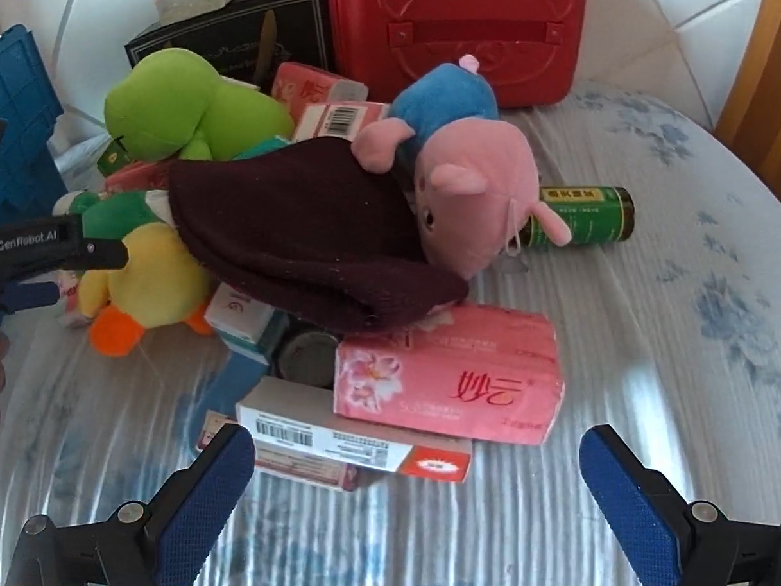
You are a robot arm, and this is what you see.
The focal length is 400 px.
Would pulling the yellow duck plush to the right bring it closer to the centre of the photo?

yes

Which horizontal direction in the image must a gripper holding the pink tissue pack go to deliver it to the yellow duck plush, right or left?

left

